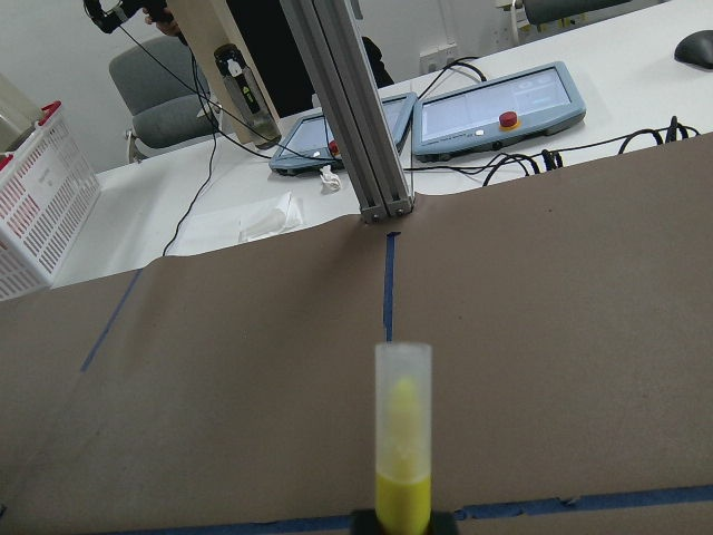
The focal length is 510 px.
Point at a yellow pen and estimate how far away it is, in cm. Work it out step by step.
Position in the image: (402, 361)
Endpoints: (375, 438), (430, 438)
Size in the image = 430 − 375 = 55 px
Physical size ≈ 1.5 cm
Distance = focal length × physical size / size in the image = 510 × 1.5 / 55 = 13.9 cm
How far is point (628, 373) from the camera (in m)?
0.405
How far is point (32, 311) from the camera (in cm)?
80.4
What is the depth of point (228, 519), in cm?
42.5
